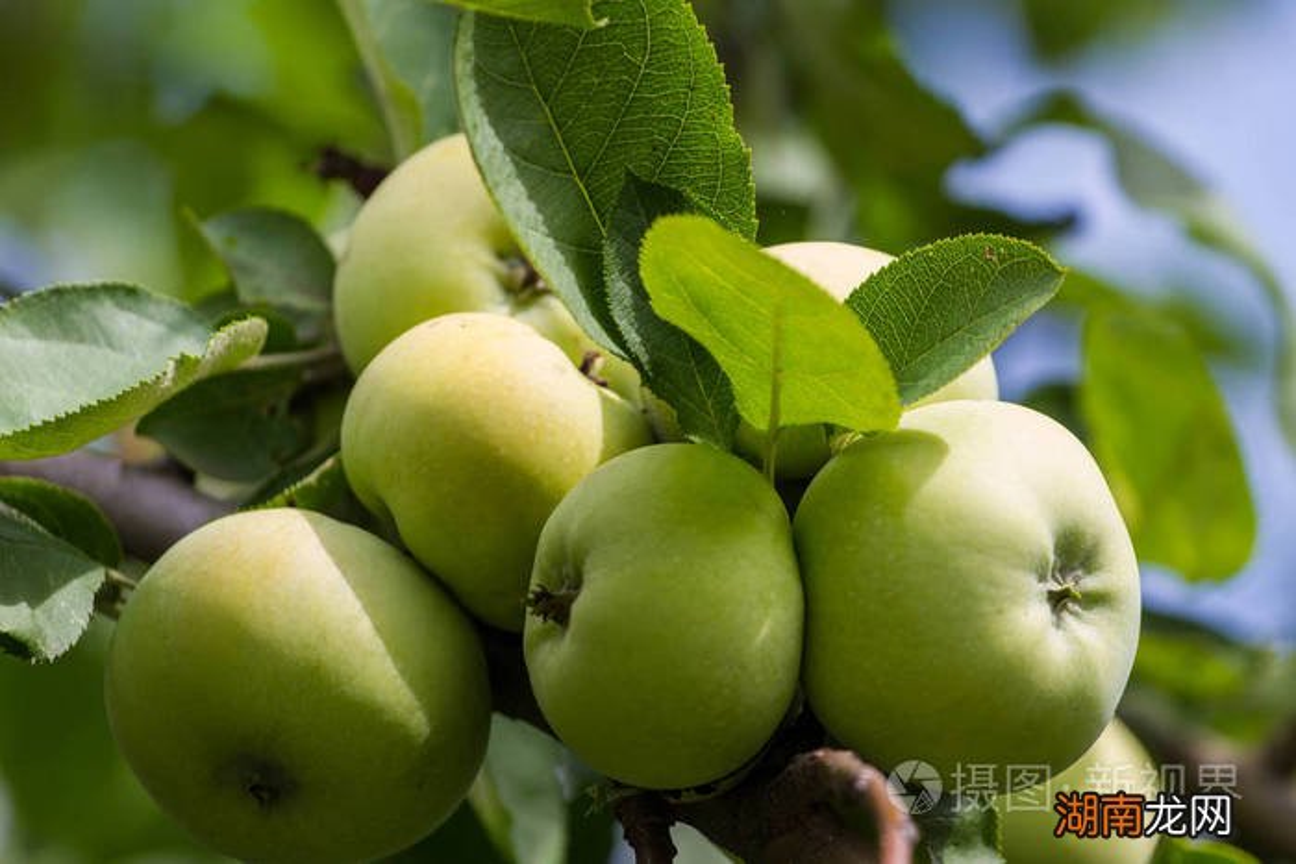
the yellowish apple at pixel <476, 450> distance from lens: 18.3 inches
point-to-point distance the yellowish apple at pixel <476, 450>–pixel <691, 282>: 2.2 inches
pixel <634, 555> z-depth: 17.1 inches
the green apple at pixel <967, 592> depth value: 16.9 inches
